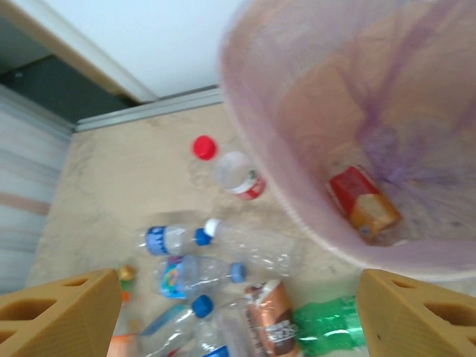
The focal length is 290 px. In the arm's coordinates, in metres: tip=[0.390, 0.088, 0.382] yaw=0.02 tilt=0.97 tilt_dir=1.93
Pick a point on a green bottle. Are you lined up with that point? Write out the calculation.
Green bottle: pixel (329, 326)
Spot straight below the gripper: (355, 302)
Error right in the image ≈ -0.029 m
Error up in the image ≈ -0.028 m
Image right, in the arm's axes = (cos(yaw), sin(yaw)) = (cos(0.02), sin(0.02)) = (1.000, 0.020)
Image up, in the arm's axes = (-sin(yaw), cos(yaw)) = (-0.020, 1.000)
Move = error right * image right + error up * image up = -0.029 * (1.000, 0.020) + (-0.028) * (-0.020, 1.000) = (-0.028, -0.029) m
Target = tip + move = (0.390, 0.088) + (-0.028, -0.029) = (0.362, 0.059) m
Distance to move = sqrt((-0.028)^2 + (-0.029)^2) = 0.040 m
Lined up (within 0.02 m)? 0.040 >= 0.02, so no
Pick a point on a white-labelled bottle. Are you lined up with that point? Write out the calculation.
White-labelled bottle: pixel (256, 245)
Spot straight below the gripper: (355, 302)
Error right in the image ≈ -0.120 m
Error up in the image ≈ 0.077 m
Image right, in the arm's axes = (cos(yaw), sin(yaw)) = (cos(0.02), sin(0.02)) = (1.000, 0.020)
Image up, in the arm's axes = (-sin(yaw), cos(yaw)) = (-0.020, 1.000)
Move = error right * image right + error up * image up = -0.120 * (1.000, 0.020) + 0.077 * (-0.020, 1.000) = (-0.122, 0.075) m
Target = tip + move = (0.390, 0.088) + (-0.122, 0.075) = (0.268, 0.163) m
Distance to move = sqrt((-0.122)^2 + 0.075^2) = 0.143 m
Lined up (within 0.02 m)? 0.143 >= 0.02, so no
